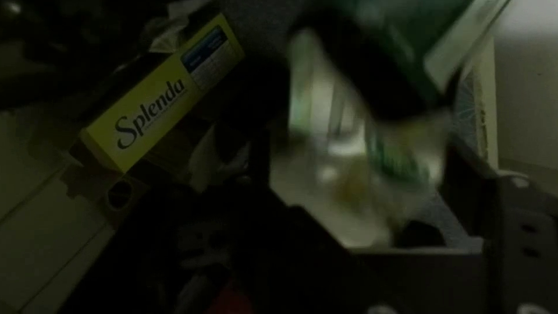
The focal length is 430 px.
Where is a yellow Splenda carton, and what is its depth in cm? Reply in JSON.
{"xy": [125, 131], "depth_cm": 31.6}
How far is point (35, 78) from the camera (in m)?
0.11
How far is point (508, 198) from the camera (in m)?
0.11
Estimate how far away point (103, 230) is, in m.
0.44
